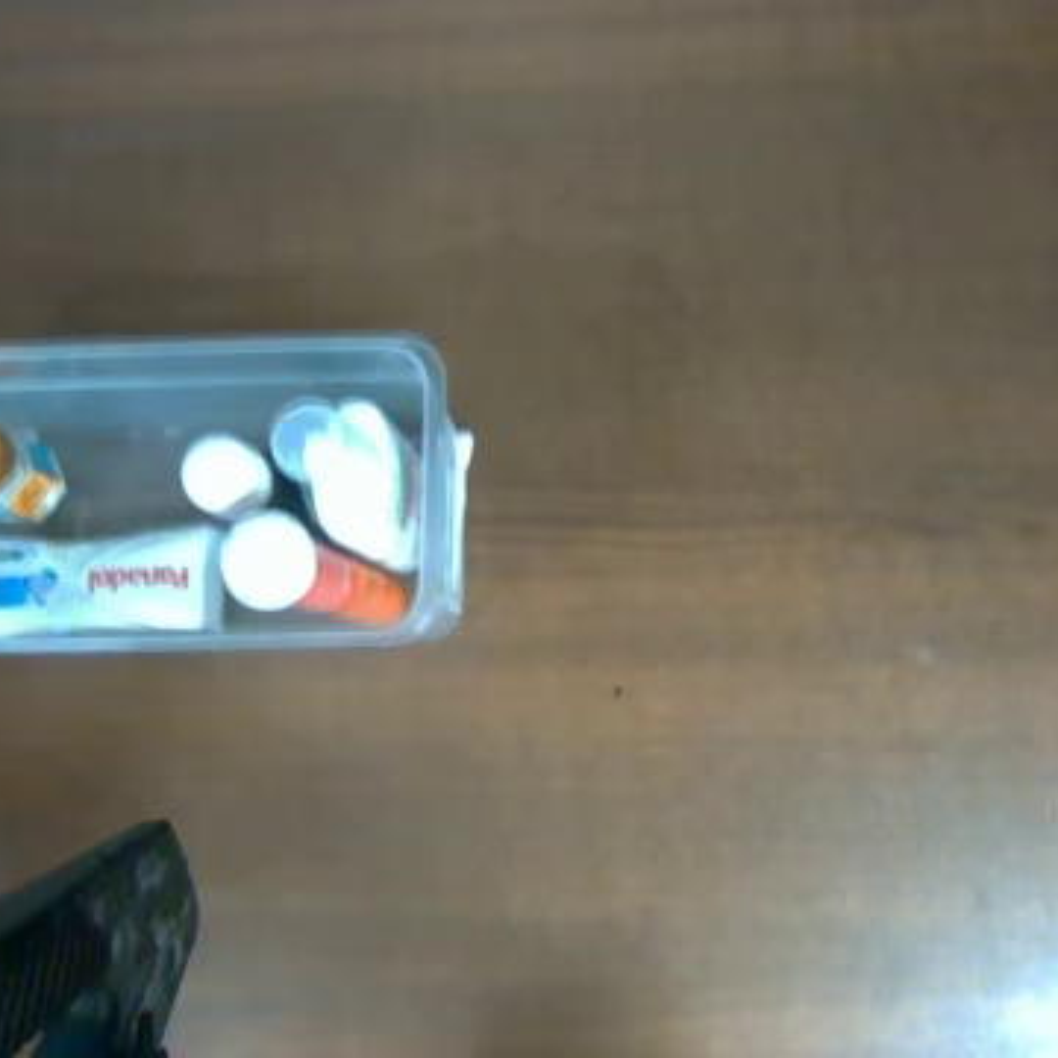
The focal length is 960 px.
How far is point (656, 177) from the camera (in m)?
0.537
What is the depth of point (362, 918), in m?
0.463
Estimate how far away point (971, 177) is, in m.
0.533
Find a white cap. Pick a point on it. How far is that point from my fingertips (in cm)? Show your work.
Where the fingertips would meet: pixel (647, 876), depth ≈ 9.5 cm
White cap: pixel (268, 553), depth ≈ 35.5 cm
Forward = object depth - fingertip depth = 35.5 - 9.5 = 26.0 cm
Right of the fingertips ≈ -14.2 cm
Down from the fingertips ≈ -2.4 cm
Total distance = √(forward² + right² + down²) = √(26.0² + (-14.2)² + (-2.4)²) = 29.7 cm
